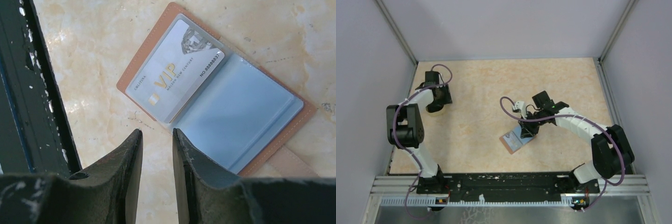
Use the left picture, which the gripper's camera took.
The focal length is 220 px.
the silver VIP card at <176, 66> - width:
6cm.
object length the silver VIP card at <176, 66>:
9cm.
3D distance between the marbled table at <303, 20> and the silver VIP card at <176, 66>:
11cm.
